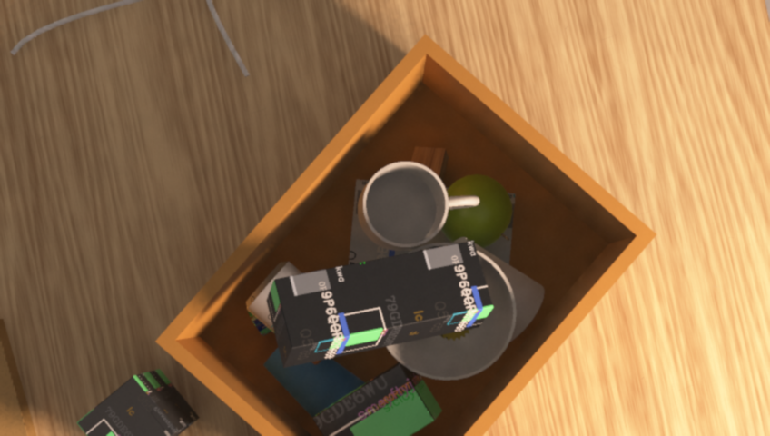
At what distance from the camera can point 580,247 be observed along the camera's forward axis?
6.315 ft

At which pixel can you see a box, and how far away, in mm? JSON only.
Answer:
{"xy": [141, 410], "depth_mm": 1719}

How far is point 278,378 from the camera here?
1871 mm

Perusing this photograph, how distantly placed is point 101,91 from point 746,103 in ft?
2.344

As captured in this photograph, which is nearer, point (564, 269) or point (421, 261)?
point (421, 261)

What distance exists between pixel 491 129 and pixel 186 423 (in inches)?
17.35

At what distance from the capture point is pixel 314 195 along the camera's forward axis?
1841mm

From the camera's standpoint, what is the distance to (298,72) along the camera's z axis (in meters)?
1.938

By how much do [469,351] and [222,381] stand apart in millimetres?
260

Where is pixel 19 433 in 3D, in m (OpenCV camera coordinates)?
(-0.392, 0.231, 1.876)

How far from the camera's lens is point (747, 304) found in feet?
6.314

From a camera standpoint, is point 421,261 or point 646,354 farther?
point 646,354

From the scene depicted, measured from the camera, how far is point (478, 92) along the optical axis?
1.716 metres

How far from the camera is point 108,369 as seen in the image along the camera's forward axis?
1.921 m

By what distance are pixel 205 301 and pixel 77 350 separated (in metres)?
0.279

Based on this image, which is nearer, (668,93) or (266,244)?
(266,244)

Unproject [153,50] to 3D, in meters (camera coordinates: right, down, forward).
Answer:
(-0.257, -0.186, 1.939)

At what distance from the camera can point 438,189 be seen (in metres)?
1.785
